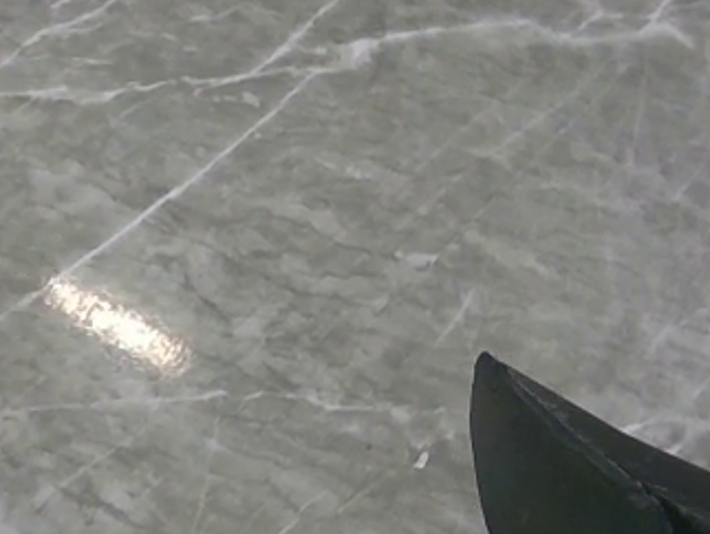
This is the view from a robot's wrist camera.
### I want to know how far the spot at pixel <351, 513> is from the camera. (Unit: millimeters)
342 mm

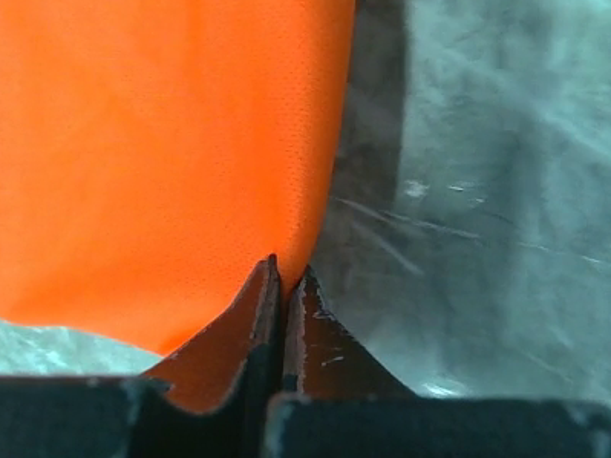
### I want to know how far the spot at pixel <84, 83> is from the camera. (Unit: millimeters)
198 mm

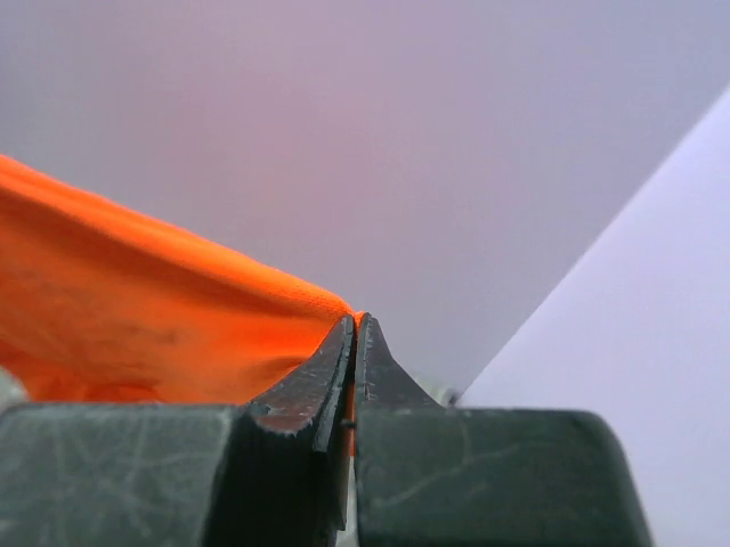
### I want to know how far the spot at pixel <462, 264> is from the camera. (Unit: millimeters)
731 mm

